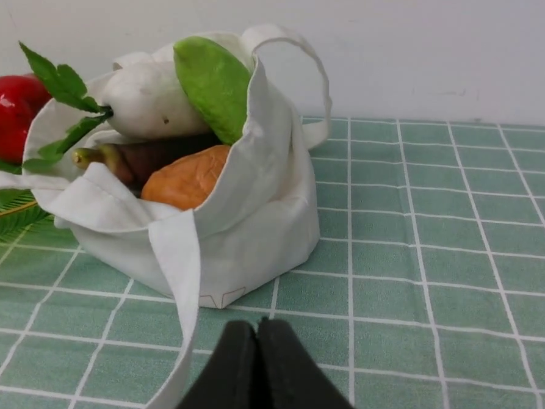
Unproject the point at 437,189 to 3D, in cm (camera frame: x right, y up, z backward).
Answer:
(14.2, 1.3, -49.4)

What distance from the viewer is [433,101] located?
1.949 feet

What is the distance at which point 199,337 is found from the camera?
1.081 ft

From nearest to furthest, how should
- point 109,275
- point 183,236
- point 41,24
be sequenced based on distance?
point 183,236
point 109,275
point 41,24

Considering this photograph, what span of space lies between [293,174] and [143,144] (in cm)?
11.0

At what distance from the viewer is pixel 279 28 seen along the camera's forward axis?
40.0 centimetres

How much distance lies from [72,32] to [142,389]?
15.44 inches

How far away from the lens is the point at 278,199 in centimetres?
37.3

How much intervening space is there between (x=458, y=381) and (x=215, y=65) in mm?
247

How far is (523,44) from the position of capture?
0.551 m

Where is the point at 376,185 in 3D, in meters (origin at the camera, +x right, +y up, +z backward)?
(0.090, 0.016, -0.492)

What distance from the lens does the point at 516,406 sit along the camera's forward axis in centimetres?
31.4

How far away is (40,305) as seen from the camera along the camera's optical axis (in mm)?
339

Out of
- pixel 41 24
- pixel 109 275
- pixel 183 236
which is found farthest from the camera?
pixel 41 24

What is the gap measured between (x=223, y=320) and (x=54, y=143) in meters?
0.169

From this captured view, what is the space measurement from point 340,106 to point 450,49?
4.64 inches

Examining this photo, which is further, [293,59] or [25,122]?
[293,59]

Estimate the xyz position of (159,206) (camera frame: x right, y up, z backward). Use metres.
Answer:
(-0.066, -0.001, -0.321)

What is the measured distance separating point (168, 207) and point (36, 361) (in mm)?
115

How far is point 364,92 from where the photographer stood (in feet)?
1.928

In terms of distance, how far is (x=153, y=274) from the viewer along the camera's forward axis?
0.334 meters

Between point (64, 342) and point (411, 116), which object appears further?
point (411, 116)

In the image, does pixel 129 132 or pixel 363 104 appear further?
pixel 363 104
